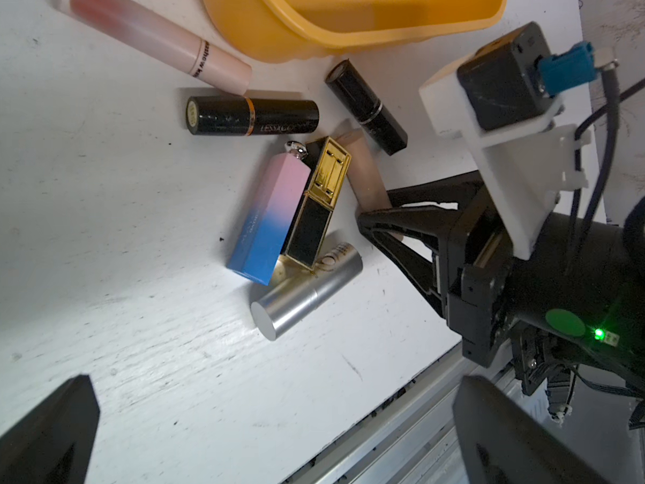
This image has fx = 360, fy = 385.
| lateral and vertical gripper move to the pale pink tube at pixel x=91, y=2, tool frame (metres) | left by 0.085, then up by 0.086 |
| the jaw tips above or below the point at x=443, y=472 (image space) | above |
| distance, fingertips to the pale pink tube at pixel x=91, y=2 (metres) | 0.165 |
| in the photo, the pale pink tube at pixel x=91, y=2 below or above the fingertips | above |
